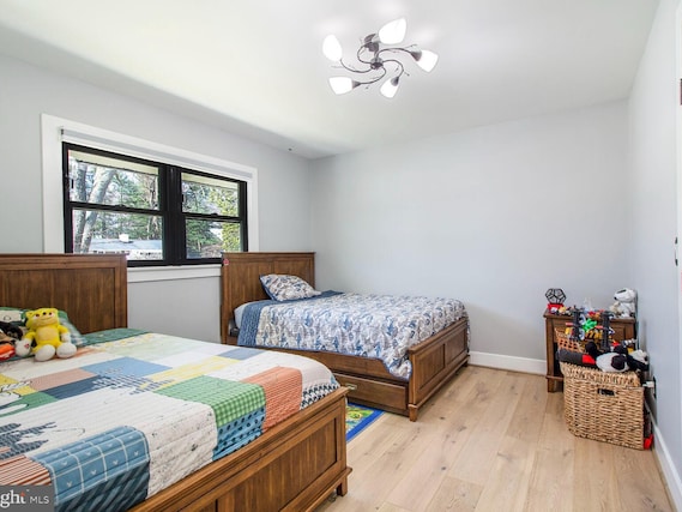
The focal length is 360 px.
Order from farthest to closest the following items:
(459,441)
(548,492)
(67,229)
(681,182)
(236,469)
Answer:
(67,229)
(459,441)
(548,492)
(681,182)
(236,469)

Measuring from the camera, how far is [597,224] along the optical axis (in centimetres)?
311

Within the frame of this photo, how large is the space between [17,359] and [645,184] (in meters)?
3.74

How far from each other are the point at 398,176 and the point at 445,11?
7.66 ft

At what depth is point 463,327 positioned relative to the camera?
3.57 meters

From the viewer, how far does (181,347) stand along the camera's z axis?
2024 millimetres

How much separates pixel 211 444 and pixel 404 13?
7.16ft

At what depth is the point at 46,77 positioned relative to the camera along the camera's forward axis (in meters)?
2.54

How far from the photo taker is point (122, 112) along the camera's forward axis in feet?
9.67

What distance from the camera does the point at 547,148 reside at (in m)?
3.33

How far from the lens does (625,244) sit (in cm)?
299

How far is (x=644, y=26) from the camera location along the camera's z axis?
2004 millimetres

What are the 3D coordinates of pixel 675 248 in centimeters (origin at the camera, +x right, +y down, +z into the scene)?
(155, -3, 159)

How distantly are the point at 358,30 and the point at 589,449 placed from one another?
2.85m

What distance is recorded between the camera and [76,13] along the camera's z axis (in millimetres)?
1970

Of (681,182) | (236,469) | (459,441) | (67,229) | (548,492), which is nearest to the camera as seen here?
(236,469)

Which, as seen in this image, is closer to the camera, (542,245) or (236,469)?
(236,469)

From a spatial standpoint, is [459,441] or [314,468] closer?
[314,468]

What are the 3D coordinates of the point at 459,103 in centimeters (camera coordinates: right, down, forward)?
(104, -132, 306)

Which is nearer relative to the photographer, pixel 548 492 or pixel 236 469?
pixel 236 469

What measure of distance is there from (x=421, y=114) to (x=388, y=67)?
92 centimetres

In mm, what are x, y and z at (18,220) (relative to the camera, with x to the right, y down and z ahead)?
(-2108, -236, 2430)

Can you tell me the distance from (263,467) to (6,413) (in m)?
0.85
